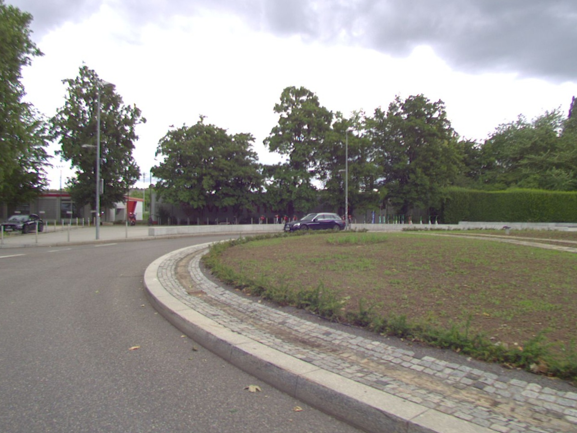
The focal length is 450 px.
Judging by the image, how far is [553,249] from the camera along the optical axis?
1128 centimetres

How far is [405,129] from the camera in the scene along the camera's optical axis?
48337mm

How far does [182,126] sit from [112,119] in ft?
24.1

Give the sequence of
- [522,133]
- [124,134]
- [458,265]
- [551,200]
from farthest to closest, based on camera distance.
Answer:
[522,133]
[551,200]
[124,134]
[458,265]

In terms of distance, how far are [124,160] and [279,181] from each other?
16830mm

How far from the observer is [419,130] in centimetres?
5173

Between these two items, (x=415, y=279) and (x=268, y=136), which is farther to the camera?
(x=268, y=136)

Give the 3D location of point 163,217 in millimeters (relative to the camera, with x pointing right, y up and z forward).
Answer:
(-14447, -136, 51711)

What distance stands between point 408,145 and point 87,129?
33.4 m

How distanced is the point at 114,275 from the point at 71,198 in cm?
4223

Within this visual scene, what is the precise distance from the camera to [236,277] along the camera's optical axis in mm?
8296

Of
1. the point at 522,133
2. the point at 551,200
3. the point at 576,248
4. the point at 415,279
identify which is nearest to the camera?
the point at 415,279

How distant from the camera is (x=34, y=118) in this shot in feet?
155

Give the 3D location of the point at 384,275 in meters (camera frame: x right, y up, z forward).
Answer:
(1.73, -1.04, 8.20)

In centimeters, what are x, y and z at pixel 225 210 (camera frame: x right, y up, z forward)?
(-742, 71, 5272)

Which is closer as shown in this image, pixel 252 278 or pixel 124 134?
pixel 252 278

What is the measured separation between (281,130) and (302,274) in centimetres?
4276

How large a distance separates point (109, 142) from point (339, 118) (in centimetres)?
2398

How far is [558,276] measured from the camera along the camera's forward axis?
7363 mm

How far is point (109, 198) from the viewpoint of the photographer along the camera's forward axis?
1922 inches

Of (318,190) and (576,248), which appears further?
(318,190)

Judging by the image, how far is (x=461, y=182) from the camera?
191 ft

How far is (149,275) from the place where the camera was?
390 inches
